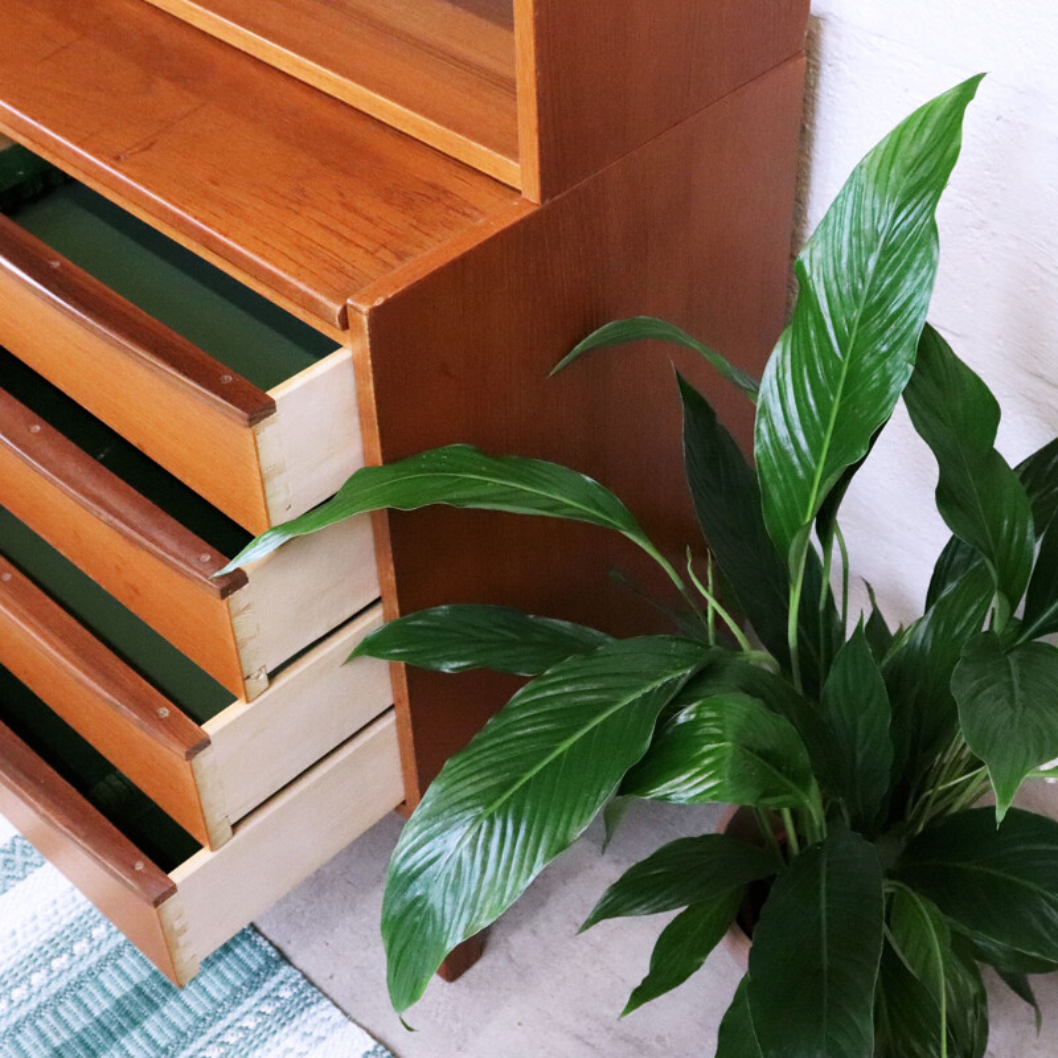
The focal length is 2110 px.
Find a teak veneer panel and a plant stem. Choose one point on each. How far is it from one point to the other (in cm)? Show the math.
Teak veneer panel: at (593, 409), depth ≈ 184.5 cm
Plant stem: at (796, 616), depth ≈ 176.5 cm
Gap across the image ≈ 24.5 cm
Depth gap = 184.5 - 176.5 = 8.0 cm
Total distance = √(gap across the image² + depth gap²) = √(24.5² + 8.0²) = 25.8 cm
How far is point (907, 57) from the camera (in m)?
1.834
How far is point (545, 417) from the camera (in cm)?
179.4
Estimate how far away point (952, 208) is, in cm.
188.4
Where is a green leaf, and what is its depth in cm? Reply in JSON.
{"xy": [854, 319], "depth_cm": 158.6}
